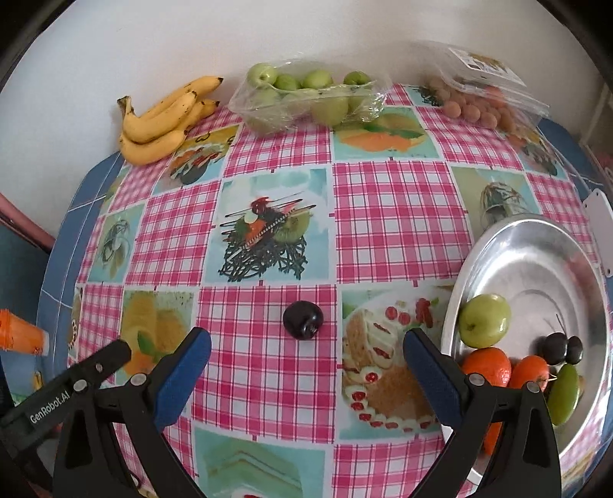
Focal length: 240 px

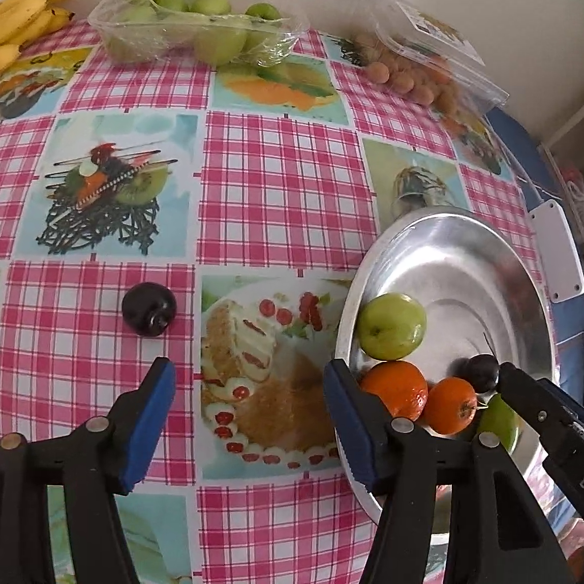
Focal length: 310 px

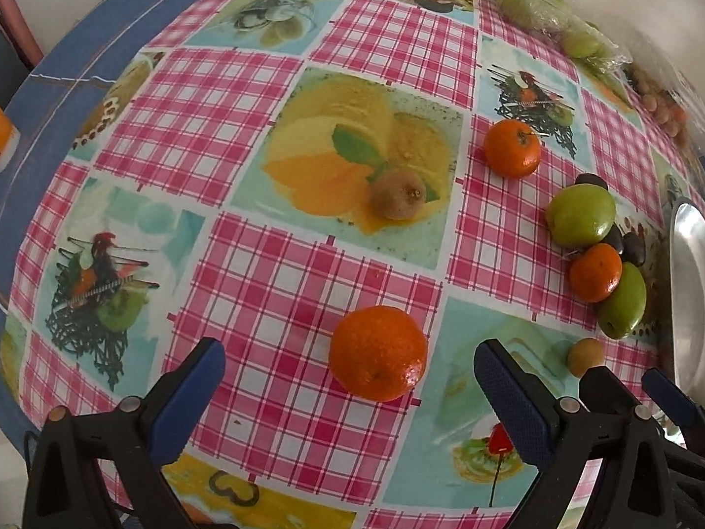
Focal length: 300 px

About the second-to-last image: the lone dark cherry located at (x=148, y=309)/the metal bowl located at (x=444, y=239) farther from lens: the metal bowl
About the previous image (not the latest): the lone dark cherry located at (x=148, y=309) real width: 3 centimetres
